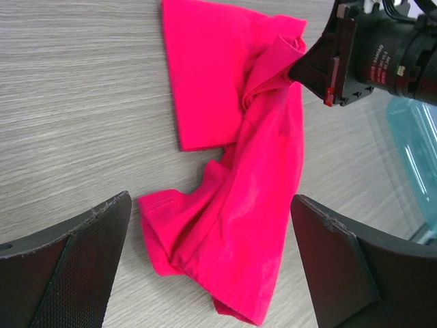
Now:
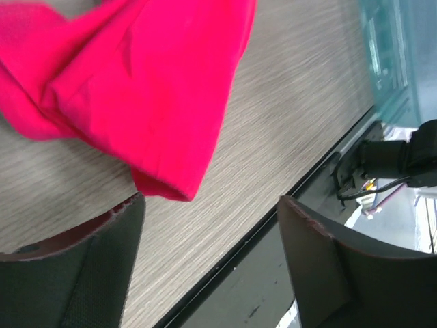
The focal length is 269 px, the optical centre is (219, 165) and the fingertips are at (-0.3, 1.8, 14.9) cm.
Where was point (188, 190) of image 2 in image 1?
[256, 318]
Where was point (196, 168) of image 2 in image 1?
[262, 301]
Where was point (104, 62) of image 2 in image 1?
[207, 234]
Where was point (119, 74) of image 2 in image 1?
[215, 241]
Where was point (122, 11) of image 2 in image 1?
[217, 197]
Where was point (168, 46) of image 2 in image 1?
[244, 216]
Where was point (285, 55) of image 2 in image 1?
[330, 189]
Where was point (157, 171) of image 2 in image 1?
[237, 306]
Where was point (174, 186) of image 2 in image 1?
[247, 316]
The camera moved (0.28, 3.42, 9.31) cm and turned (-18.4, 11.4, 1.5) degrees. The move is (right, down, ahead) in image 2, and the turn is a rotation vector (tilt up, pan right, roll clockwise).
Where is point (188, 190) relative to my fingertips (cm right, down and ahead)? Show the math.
In image 1: (256, 318)
Lens distortion: small
With the camera's turn undone = (256, 318) rotated by (18.4, -11.4, -1.5) degrees = (203, 217)
Disparity in y = 217 - 190 = 27 px
Pixels from centre = 217 - 165 = 52 px
Depth = (focal length · move down - pixels from centre · move ahead) / disparity = (269 · 3.42 - 52 · 9.31) / 27 = (919.98 - 484.12) / 27 = 435.86 / 27 = 16.1 cm
Right of the camera = (x - centre x) · depth / focal length = (188 - 219) · 16.1 / 269 = -1.9 cm
Down from the camera = (y - centre y) · depth / focal length = (190 - 165) · 16.1 / 269 = 1.5 cm
From the fingertips = (right, down, depth) - fingertips = (-1.9, 1.5, 16.1) - (-0.3, 1.8, 14.9) = (-1.6, -0.3, 1.2) cm
Between the fingers? maybe
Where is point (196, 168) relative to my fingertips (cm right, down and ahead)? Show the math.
In image 1: (262, 301)
Lens distortion: small
With the camera's turn undone = (262, 301) rotated by (18.4, -11.4, -1.5) degrees = (208, 203)
Disparity in y = 203 - 168 = 35 px
Pixels from centre = 203 - 165 = 38 px
Depth = (focal length · move down - pixels from centre · move ahead) / disparity = (269 · 3.42 - 38 · 9.31) / 35 = (919.98 - 353.78) / 35 = 566.2 / 35 = 16.2 cm
Right of the camera = (x - centre x) · depth / focal length = (196 - 219) · 16.2 / 269 = -1.4 cm
Down from the camera = (y - centre y) · depth / focal length = (168 - 165) · 16.2 / 269 = 0.2 cm
From the fingertips = (right, down, depth) - fingertips = (-1.4, 0.2, 16.2) - (-0.3, 1.8, 14.9) = (-1.1, -1.6, 1.3) cm
Between the fingers? no
